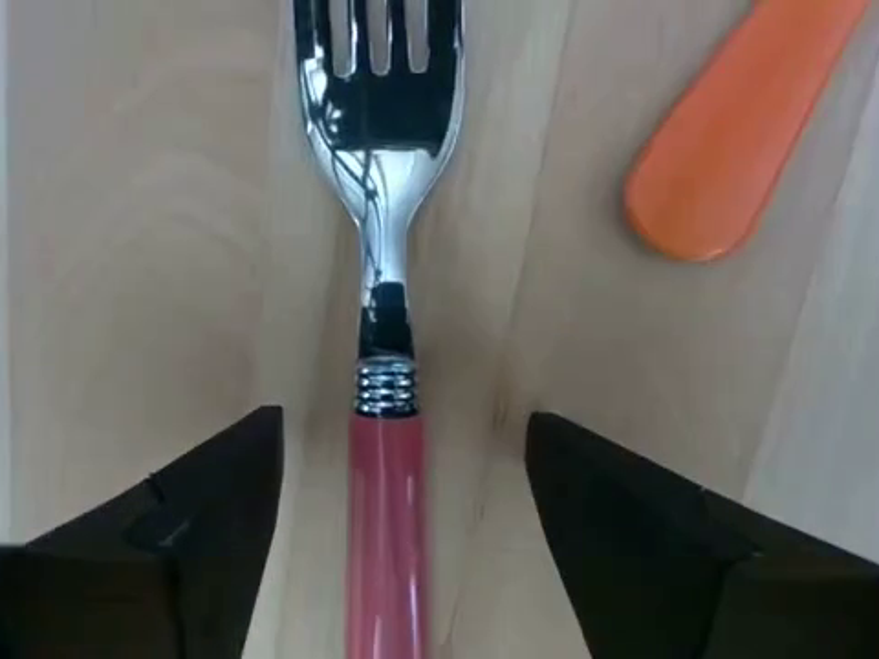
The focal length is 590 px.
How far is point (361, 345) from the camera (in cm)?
9.8
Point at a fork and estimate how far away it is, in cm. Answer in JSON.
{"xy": [381, 238], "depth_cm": 9.3}
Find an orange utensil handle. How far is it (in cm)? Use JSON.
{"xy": [731, 127], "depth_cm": 8.8}
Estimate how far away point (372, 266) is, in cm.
9.4
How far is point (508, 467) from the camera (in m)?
0.104
